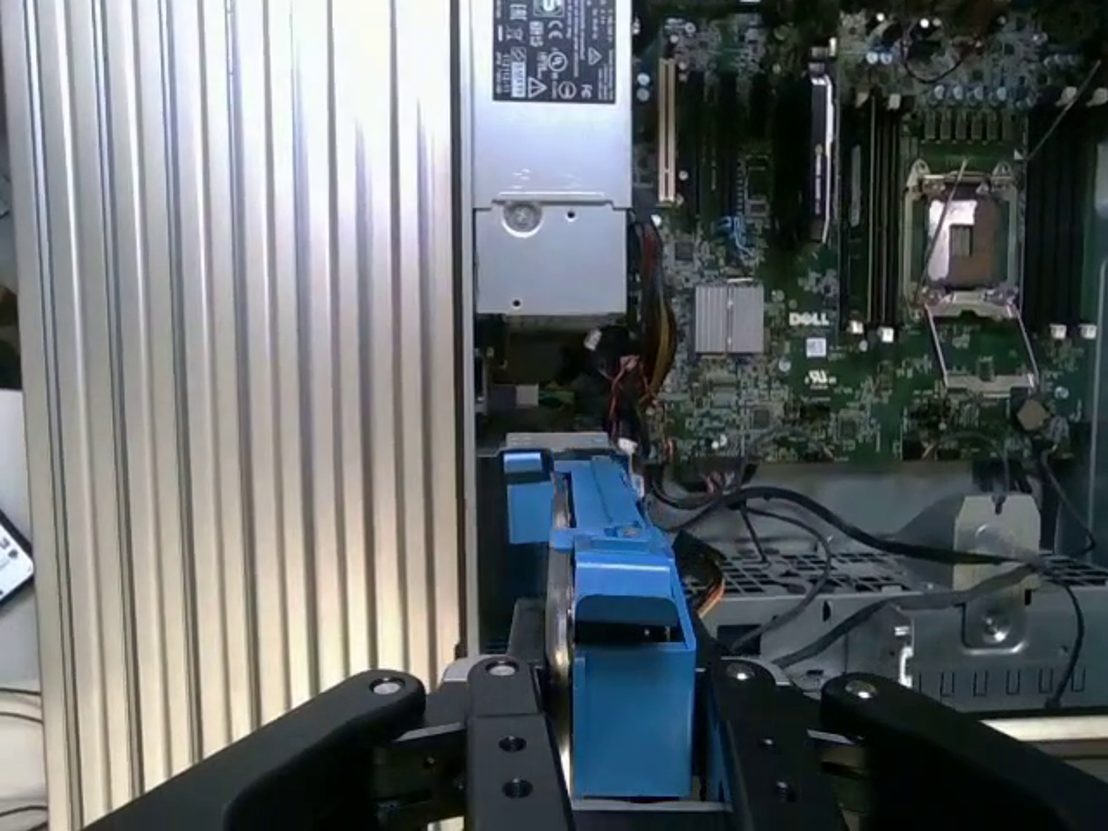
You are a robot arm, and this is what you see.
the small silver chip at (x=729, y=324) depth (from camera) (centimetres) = 42.3
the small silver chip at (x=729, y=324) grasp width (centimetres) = 4.2
